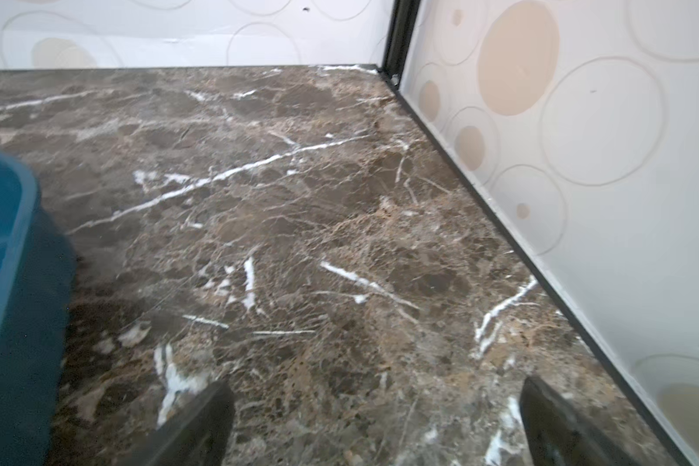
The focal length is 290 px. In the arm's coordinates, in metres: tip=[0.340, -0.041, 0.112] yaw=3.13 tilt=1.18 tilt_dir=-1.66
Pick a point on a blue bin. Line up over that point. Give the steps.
Blue bin: pixel (31, 248)
Spot straight below the gripper: (345, 439)
Gap right in the picture ≈ -0.167 m
Gap up in the picture ≈ 0.067 m
Picture right, in the arm's axes = (cos(yaw), sin(yaw)) = (cos(3.13), sin(3.13)) = (-1.000, 0.012)
Picture up, in the arm's axes = (-sin(yaw), cos(yaw)) = (-0.012, -1.000)
Move = gap right · picture right + gap up · picture up = -0.167 · (-1.000, 0.012) + 0.067 · (-0.012, -1.000) = (0.166, -0.069) m
Goal = tip + move = (0.340, -0.041) + (0.166, -0.069) = (0.506, -0.110) m
Length of the move = √(0.166² + (-0.069)²) = 0.180 m
Lined up to begin with (within 0.02 m)? 0.180 ≥ 0.02, so no
